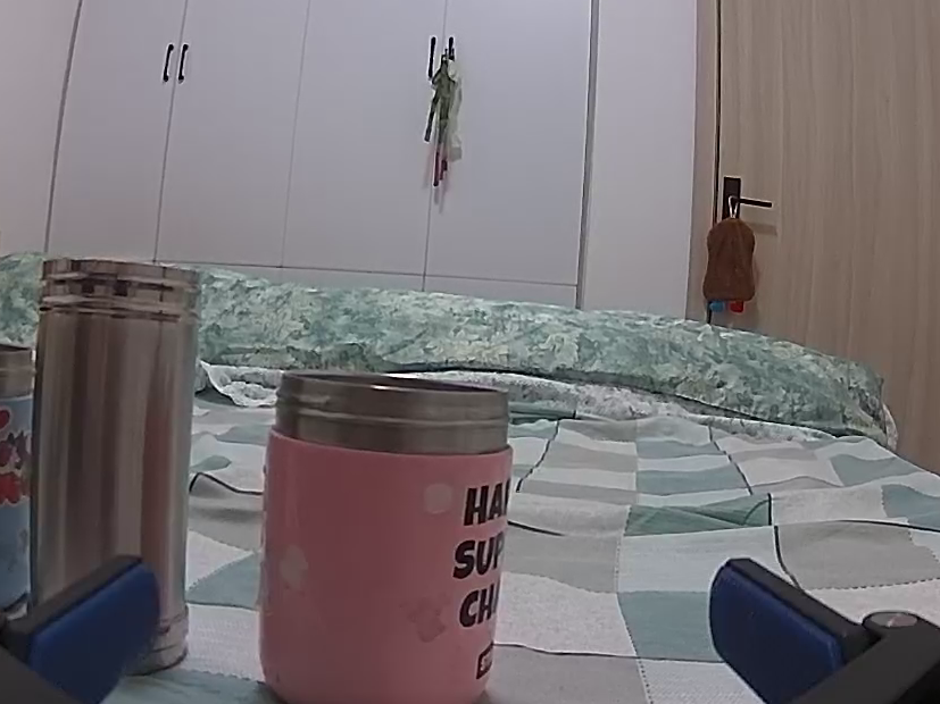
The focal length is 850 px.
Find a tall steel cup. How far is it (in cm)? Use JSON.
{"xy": [113, 443], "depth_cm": 27.6}
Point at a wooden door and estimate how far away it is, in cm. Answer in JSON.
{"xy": [834, 159], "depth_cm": 219.9}
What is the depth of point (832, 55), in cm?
218.6
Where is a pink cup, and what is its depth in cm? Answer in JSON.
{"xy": [382, 551], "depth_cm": 24.8}
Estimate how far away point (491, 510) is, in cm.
26.5
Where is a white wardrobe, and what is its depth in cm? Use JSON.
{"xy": [368, 23], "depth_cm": 239.8}
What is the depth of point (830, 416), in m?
1.110
